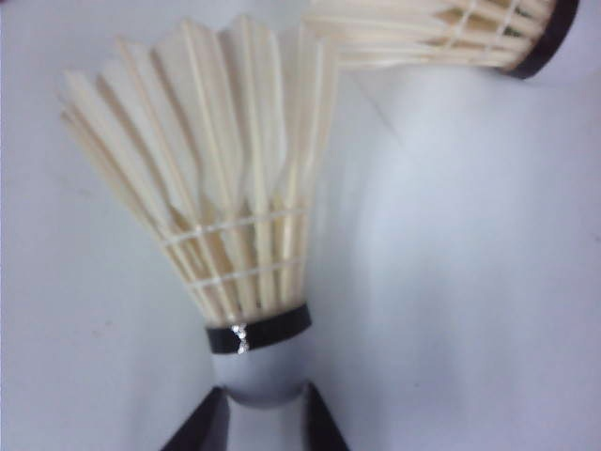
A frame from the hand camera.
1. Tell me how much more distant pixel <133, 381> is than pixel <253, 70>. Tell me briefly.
About 4.4 cm further away.
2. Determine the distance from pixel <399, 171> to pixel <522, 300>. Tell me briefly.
Somewhere around 5.0 cm.
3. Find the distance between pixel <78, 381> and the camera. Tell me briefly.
It's about 12.3 cm away.
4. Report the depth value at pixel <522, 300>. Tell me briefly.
Roughly 11.9 cm.
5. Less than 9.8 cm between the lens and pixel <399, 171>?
no
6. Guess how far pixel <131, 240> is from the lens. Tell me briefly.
Roughly 13.0 cm.
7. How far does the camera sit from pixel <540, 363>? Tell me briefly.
I'd estimate 11.6 cm.
